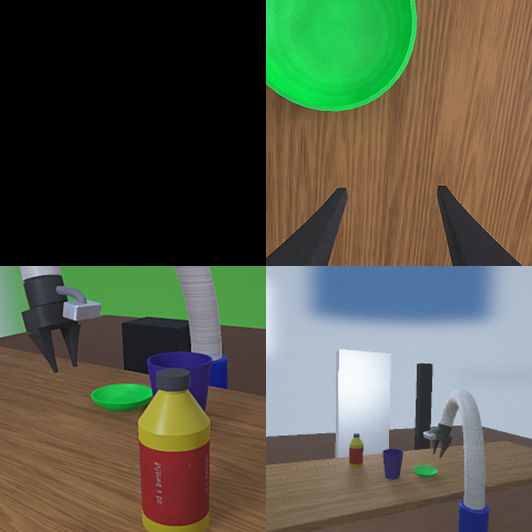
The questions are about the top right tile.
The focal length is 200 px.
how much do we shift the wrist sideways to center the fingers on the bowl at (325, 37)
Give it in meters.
Left: 0.046 m
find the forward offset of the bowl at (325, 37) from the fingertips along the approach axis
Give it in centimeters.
7.8 cm
